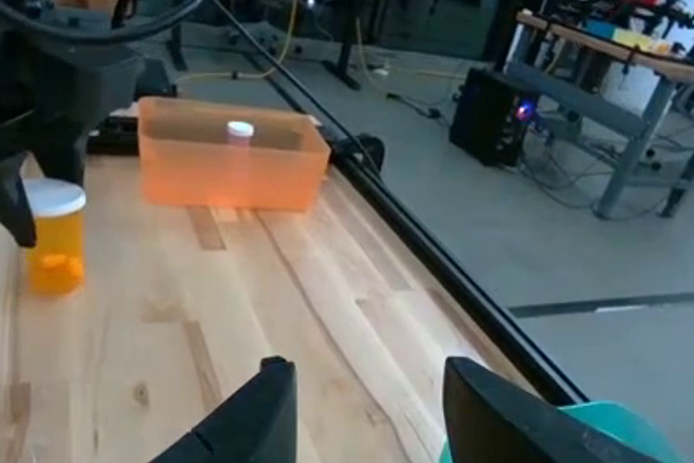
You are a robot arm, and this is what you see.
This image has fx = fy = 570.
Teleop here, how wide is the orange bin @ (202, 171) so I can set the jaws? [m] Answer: 0.176 m
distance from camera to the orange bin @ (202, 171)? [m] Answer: 0.534 m
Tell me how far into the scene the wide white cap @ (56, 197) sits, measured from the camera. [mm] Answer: 378 mm
